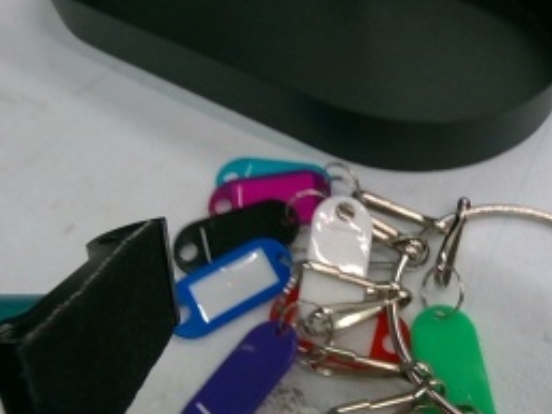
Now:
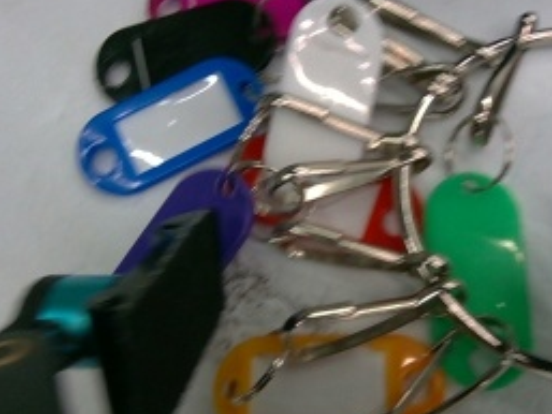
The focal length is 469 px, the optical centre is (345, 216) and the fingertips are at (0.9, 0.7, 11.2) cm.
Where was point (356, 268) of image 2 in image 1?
[367, 379]
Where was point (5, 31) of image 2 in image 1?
[104, 227]
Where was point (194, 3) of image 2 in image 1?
[241, 203]
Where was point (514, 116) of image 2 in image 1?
[463, 265]
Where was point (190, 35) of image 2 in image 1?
[239, 224]
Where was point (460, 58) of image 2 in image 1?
[423, 229]
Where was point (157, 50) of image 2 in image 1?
[216, 235]
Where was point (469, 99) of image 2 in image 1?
[432, 255]
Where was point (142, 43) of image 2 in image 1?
[205, 232]
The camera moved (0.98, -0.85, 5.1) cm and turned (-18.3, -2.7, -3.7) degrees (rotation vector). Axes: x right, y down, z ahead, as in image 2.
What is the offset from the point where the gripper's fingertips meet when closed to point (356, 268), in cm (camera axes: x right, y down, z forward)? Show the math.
Same point in image 1: (367, 379)
Lens distortion: small
Without the rotation = (367, 379) rotated by (18.3, 2.7, 3.7) degrees = (382, 225)
Shift in y = 225 - 268 = -43 px
Pixels from centre = 225 - 216 = 9 px
Depth = (focal length * move down - pixels from centre * move ahead) / shift = (469 * (-0.85) - 9 * 5.1) / (-43) = (-398.65 - 45.9) / (-43) = -444.55 / (-43) = 10.3 cm
Right of the camera = (x - centre x) * depth / focal length = (356 - 345) * 10.3 / 469 = 0.2 cm
Down from the camera = (y - centre y) * depth / focal length = (268 - 216) * 10.3 / 469 = 1.1 cm
Offset = (right, down, depth) - fingertips = (0.2, 1.1, 10.3) - (0.9, 0.7, 11.2) = (-0.7, 0.4, -0.9) cm
Would closing now pinch that exact spot? yes
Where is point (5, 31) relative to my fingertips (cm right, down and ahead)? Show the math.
Same point in image 1: (104, 227)
Lens distortion: small
Without the rotation = (104, 227) rotated by (18.3, 2.7, 3.7) degrees = (125, 59)
Shift in x = 125 - 5 = 120 px
Pixels from centre = 125 - 345 = -220 px
Depth = (focal length * move right - pixels from centre * move ahead) / shift = (469 * 0.98 - (-220) * 5.1) / 120 = (459.62 - (-1122)) / 120 = 1581.62 / 120 = 13.2 cm
Right of the camera ~ -9.7 cm
Down from the camera ~ -5.3 cm
Offset = (right, down, depth) - fingertips = (-9.7, -5.3, 13.2) - (0.9, 0.7, 11.2) = (-10.6, -6.0, 2.0) cm
Would closing now pinch that exact spot? no
